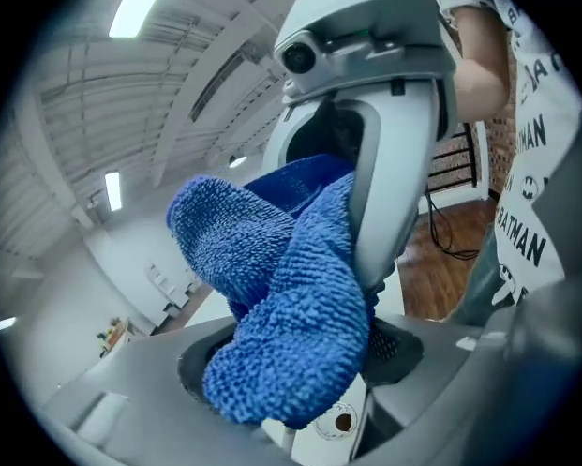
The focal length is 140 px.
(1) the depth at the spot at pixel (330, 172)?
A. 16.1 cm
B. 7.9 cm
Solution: B
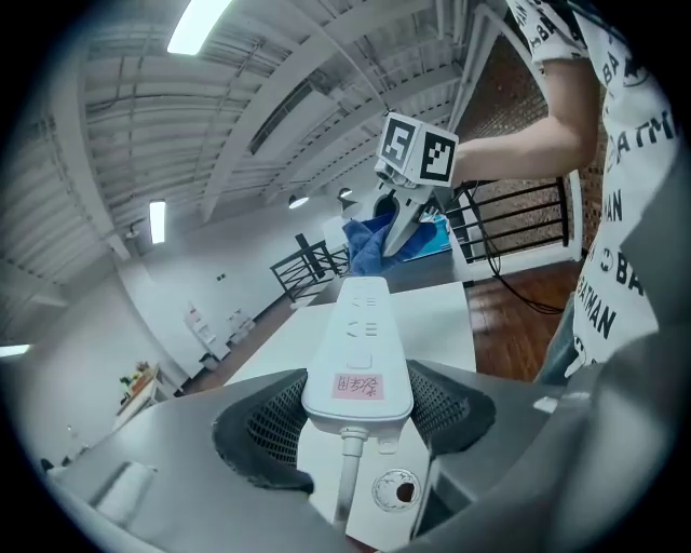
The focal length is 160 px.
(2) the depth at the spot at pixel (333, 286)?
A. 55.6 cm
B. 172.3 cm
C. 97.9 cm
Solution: C
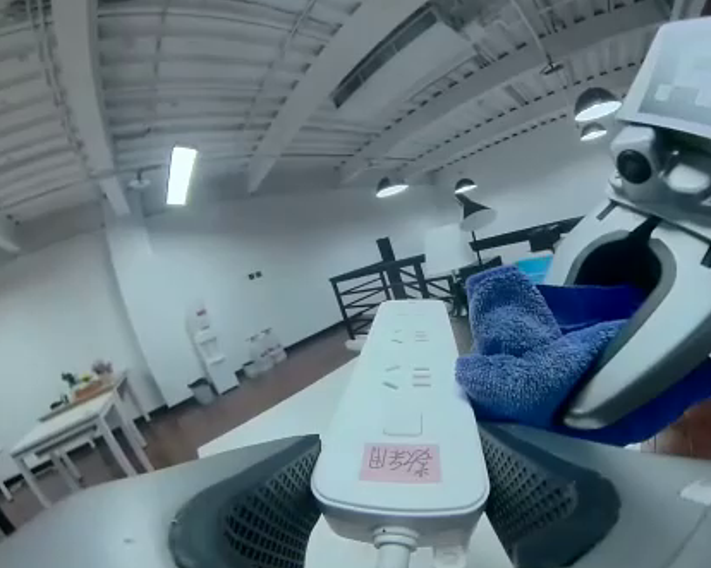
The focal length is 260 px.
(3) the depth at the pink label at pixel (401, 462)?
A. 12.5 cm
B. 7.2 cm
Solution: B
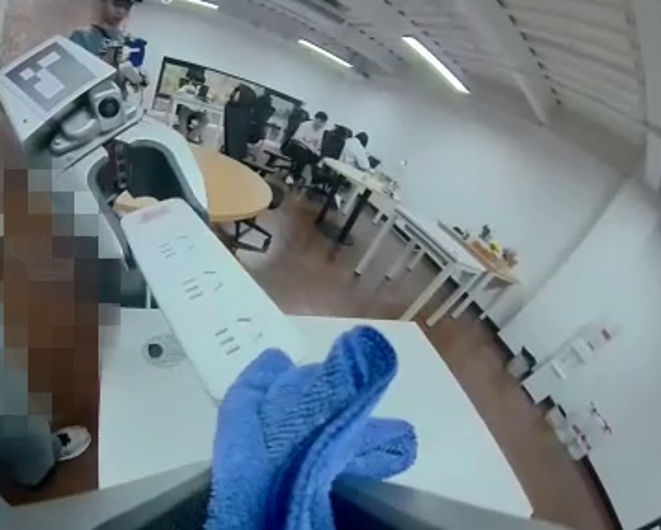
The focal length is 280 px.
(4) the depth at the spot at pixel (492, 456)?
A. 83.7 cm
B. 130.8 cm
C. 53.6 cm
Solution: C
